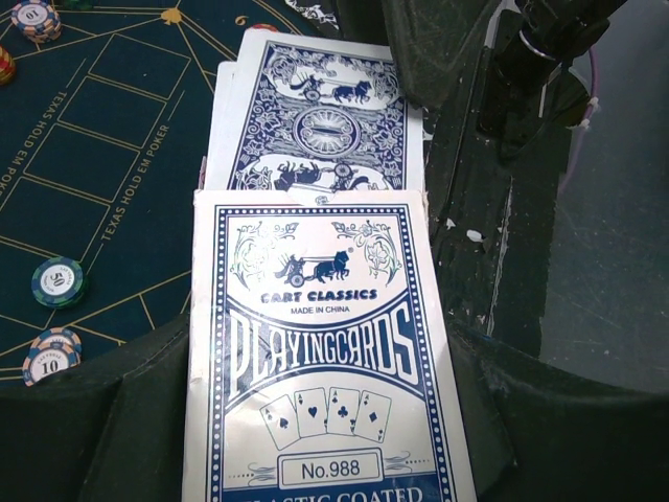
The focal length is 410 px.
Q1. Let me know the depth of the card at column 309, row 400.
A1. Roughly 0.092 m from the viewpoint.

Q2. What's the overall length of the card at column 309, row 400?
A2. It's 0.010 m long.

